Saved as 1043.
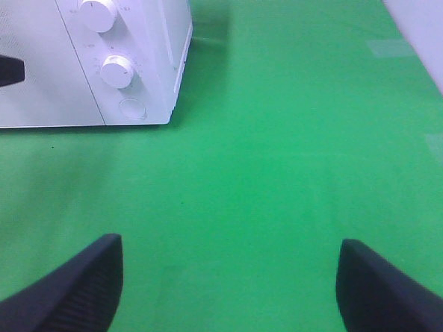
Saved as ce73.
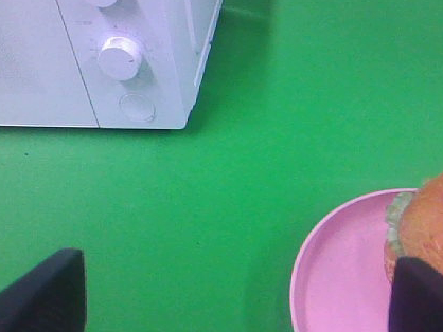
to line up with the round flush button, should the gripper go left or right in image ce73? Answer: left
